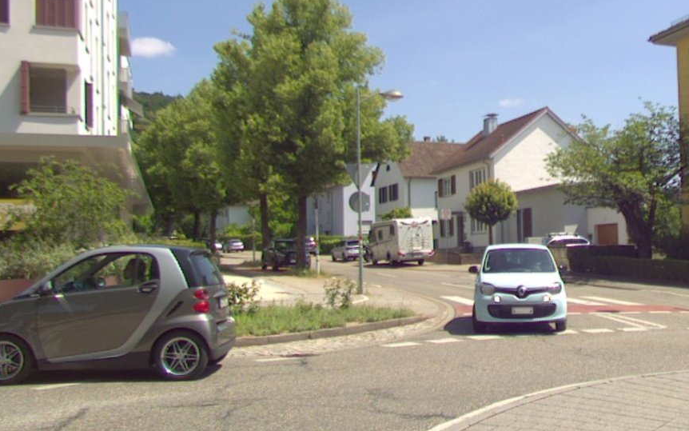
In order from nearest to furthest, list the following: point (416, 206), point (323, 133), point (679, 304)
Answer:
point (679, 304), point (323, 133), point (416, 206)

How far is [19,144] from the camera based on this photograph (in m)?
27.4

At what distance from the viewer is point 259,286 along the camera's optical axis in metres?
9.58

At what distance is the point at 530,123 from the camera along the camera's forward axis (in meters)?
53.1

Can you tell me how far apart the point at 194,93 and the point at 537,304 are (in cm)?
5995

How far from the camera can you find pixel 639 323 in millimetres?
15085

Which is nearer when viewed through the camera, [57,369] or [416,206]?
[57,369]

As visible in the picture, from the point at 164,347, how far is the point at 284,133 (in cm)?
2501

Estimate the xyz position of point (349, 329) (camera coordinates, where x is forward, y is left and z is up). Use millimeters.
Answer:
(14338, -129, -1959)

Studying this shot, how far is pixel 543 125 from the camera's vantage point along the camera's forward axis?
53.6m

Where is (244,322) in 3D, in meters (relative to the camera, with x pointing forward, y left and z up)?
(9.47, 1.10, -1.18)

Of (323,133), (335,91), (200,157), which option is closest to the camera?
(323,133)

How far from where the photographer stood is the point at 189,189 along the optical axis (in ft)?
225

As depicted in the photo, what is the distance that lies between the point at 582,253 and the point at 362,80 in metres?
13.5

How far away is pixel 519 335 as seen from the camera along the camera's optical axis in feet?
44.6

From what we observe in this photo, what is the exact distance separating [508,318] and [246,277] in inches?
219

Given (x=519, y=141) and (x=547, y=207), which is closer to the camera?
(x=547, y=207)

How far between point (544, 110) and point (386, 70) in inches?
779

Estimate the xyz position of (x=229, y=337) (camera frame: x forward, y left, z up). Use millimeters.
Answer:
(9435, 1249, -1337)

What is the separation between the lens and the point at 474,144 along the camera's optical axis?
61994 millimetres

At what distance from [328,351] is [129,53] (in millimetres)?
42066

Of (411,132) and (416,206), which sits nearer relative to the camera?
(411,132)

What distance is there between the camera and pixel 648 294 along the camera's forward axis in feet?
75.1
